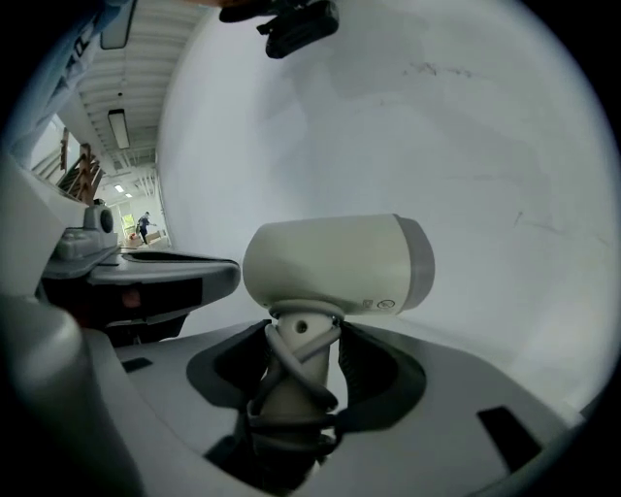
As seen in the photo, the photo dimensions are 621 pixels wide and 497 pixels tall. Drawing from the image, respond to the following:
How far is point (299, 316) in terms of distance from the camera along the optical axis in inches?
3.20

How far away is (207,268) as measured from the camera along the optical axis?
3.54 inches

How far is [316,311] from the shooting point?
80 millimetres

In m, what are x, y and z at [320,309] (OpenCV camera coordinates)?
(0.006, 0.035, 0.079)

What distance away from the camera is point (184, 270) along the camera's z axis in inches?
2.92

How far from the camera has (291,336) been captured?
0.078 meters

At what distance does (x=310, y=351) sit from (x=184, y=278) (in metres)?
0.085

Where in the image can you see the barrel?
[334, 265]

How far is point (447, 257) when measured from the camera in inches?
5.67

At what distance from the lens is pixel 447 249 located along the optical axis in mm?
142

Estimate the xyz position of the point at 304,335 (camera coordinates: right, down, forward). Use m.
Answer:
(-0.004, 0.050, 0.077)

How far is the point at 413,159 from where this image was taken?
13.7cm
